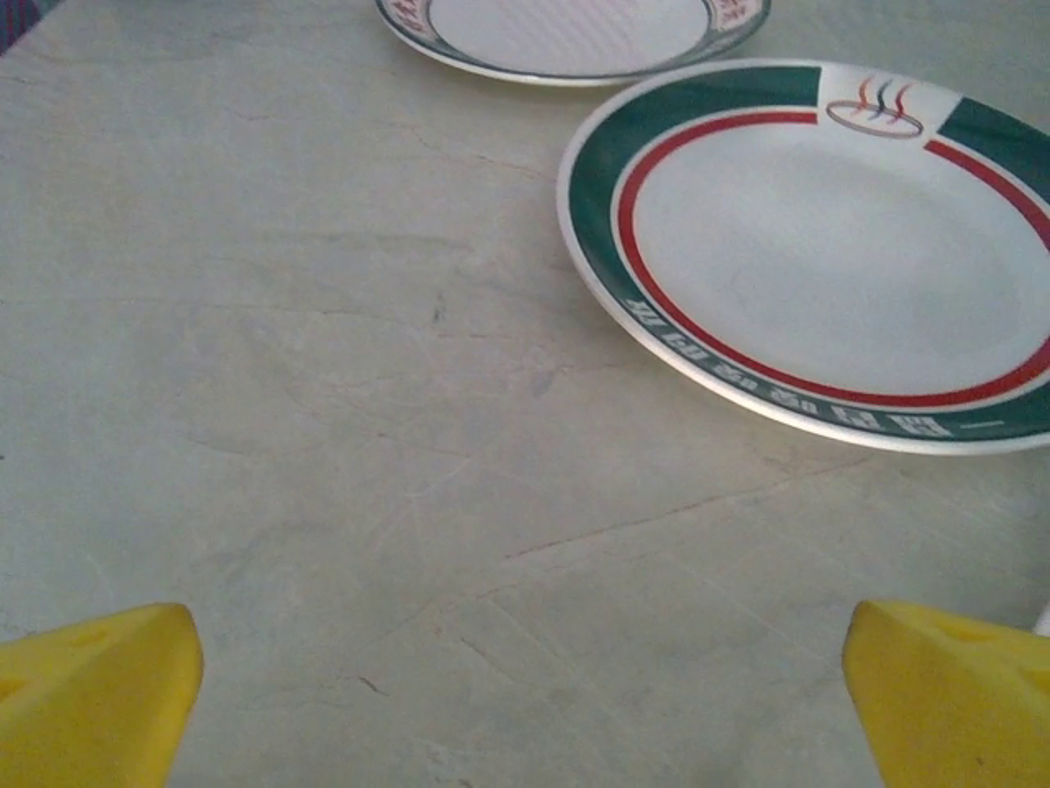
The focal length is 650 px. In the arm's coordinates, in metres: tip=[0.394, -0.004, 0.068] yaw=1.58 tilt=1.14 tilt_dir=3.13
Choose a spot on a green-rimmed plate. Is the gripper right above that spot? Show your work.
Green-rimmed plate: pixel (821, 247)
Spot straight below the gripper: (514, 719)
Gap right in the picture ≈ 0.103 m
Gap up in the picture ≈ 0.141 m
Picture right, in the arm's axes = (cos(yaw), sin(yaw)) = (cos(1.58), sin(1.58)) = (-0.009, 1.000)
Picture up, in the arm's axes = (-sin(yaw), cos(yaw)) = (-1.000, -0.009)
Move = gap right · picture right + gap up · picture up = 0.103 · (-0.009, 1.000) + 0.141 · (-1.000, -0.009) = (-0.142, 0.102) m
Goal = tip + move = (0.394, -0.004) + (-0.142, 0.102) = (0.252, 0.098) m
Distance to move = √((-0.142)² + 0.102²) = 0.175 m
Lined up (within 0.02 m)? 0.175 ≥ 0.02, so no
